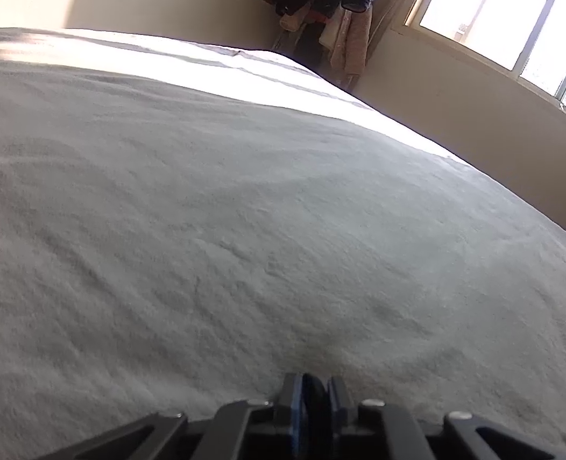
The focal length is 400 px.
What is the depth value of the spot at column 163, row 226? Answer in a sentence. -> In this image, the depth of the spot at column 163, row 226 is roughly 8.2 inches.
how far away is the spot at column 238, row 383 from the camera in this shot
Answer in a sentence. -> The spot at column 238, row 383 is at a depth of 5.4 inches.
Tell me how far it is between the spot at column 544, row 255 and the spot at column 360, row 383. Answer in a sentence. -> distance from the spot at column 544, row 255 to the spot at column 360, row 383 is roughly 21.2 inches
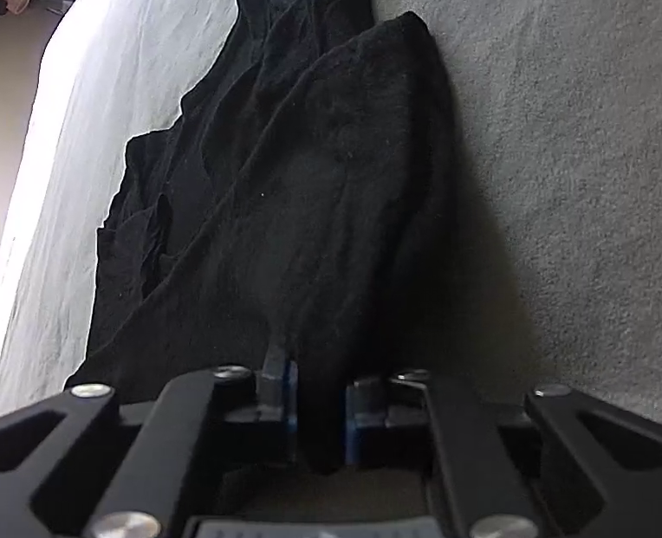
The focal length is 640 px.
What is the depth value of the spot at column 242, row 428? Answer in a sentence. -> In this image, the depth of the spot at column 242, row 428 is roughly 3.8 inches.
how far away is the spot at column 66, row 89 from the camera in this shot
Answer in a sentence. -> The spot at column 66, row 89 is at a depth of 45.3 inches.
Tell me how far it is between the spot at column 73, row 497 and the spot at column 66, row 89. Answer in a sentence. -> distance from the spot at column 73, row 497 to the spot at column 66, row 89 is roughly 48.9 inches
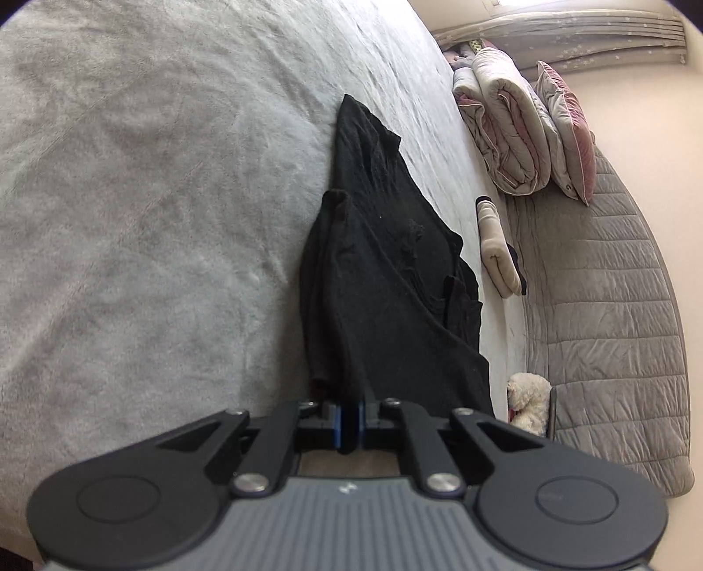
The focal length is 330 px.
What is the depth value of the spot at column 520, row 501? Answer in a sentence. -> In this image, the depth of the spot at column 520, row 501 is roughly 2.0 inches.
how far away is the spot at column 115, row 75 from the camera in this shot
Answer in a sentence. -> The spot at column 115, row 75 is at a depth of 3.6 inches.
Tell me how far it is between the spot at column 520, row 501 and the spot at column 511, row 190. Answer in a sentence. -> distance from the spot at column 520, row 501 to the spot at column 511, row 190 is roughly 51.6 inches
